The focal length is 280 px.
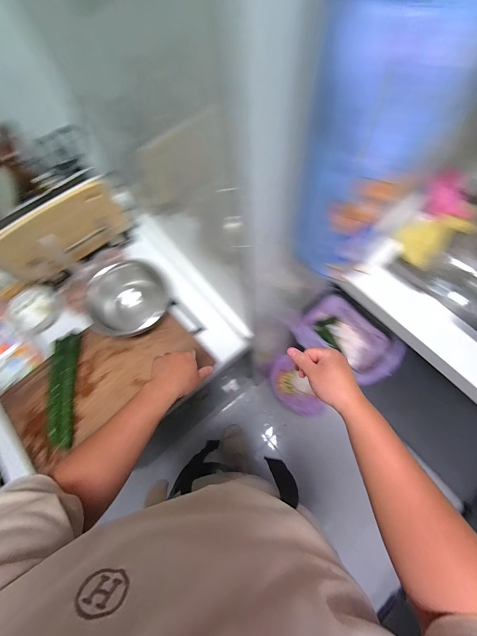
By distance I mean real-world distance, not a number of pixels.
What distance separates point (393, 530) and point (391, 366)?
21.30 inches

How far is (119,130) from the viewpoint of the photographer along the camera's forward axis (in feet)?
1.996

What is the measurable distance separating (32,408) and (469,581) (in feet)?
2.524

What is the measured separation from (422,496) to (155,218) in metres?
0.822

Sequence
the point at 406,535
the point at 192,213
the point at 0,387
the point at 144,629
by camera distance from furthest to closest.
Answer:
1. the point at 192,213
2. the point at 0,387
3. the point at 406,535
4. the point at 144,629

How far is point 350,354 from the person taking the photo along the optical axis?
0.875m

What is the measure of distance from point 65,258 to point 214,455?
101.7cm

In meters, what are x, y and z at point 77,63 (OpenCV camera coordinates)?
(-0.295, -0.465, 0.504)

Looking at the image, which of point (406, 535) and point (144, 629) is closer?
point (144, 629)

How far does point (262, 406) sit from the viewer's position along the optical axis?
4.507ft

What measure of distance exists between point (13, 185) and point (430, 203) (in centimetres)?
96.2

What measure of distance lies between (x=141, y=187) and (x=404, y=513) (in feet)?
2.645

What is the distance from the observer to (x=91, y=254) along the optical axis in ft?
2.370

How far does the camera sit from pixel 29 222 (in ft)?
1.760

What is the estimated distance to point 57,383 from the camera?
61.8cm

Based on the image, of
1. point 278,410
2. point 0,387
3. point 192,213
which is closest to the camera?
point 0,387

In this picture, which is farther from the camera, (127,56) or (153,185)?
(153,185)

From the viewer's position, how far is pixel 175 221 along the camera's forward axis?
81.1 cm

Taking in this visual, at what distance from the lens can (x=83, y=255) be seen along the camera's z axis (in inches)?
27.72

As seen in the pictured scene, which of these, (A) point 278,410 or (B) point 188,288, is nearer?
(B) point 188,288

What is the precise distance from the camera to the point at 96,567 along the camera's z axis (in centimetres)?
20.9

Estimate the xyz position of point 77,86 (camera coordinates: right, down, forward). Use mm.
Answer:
(-304, -437, 521)

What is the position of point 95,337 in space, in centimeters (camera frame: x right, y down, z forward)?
(-35.1, 4.7, 67.4)
